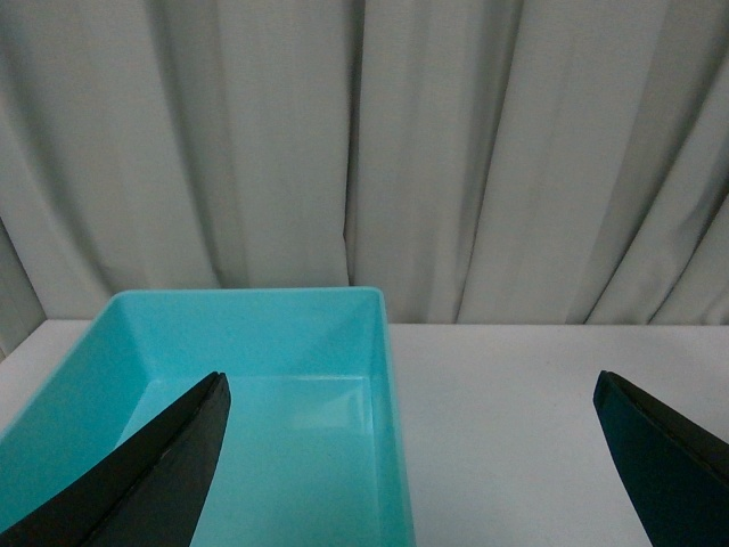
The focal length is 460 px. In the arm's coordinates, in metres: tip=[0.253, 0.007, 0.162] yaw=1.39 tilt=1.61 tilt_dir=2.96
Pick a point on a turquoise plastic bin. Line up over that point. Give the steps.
Turquoise plastic bin: pixel (310, 473)
Where the gripper would land: below the image
Error right in the image ~ -0.047 m
Error up in the image ~ 0.169 m
Image right, in the arm's axes = (cos(yaw), sin(yaw)) = (cos(1.39), sin(1.39)) = (0.180, 0.984)
Image up, in the arm's axes = (-sin(yaw), cos(yaw)) = (-0.984, 0.180)
Move = error right * image right + error up * image up = -0.047 * (0.180, 0.984) + 0.169 * (-0.984, 0.180) = (-0.175, -0.016) m
New position = tip + move = (0.253, 0.007) + (-0.175, -0.016) = (0.078, -0.009) m
Distance to move = sqrt((-0.175)**2 + (-0.016)**2) = 0.176 m
Already lined up (within 0.02 m)? 0.176 >= 0.02, so no
